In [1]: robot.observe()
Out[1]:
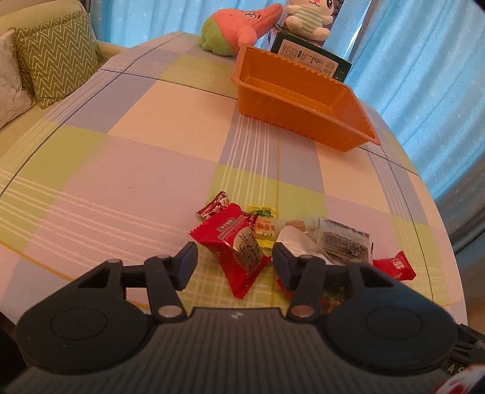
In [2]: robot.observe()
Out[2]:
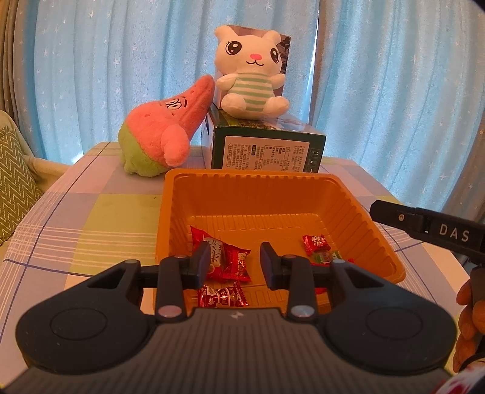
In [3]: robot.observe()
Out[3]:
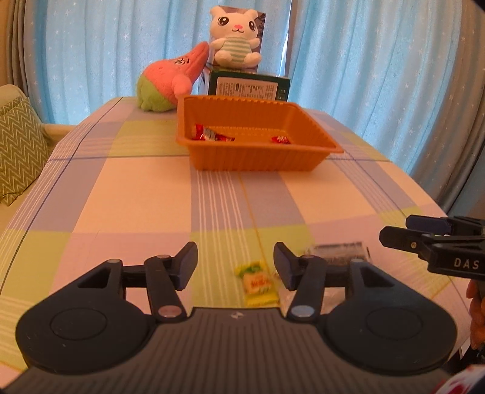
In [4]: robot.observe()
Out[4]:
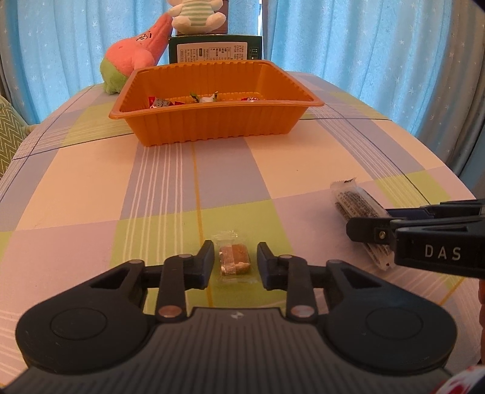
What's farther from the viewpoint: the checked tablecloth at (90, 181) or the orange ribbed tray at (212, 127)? orange ribbed tray
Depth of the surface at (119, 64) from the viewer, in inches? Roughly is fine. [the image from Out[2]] 24
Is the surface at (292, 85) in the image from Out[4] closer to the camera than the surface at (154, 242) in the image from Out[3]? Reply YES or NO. NO.
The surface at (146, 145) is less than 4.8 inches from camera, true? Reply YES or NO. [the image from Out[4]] NO.
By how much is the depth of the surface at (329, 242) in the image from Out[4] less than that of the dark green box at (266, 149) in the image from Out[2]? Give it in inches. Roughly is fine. 7
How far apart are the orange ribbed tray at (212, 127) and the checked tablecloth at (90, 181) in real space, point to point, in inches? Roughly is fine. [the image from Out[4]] 6
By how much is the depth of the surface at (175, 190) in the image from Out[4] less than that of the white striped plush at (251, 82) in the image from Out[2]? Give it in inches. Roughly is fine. 5
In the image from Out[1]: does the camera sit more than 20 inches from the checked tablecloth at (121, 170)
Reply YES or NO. NO.
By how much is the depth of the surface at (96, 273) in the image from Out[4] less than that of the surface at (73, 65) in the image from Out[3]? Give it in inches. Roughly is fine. 24
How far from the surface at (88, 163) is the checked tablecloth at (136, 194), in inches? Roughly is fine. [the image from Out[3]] 5
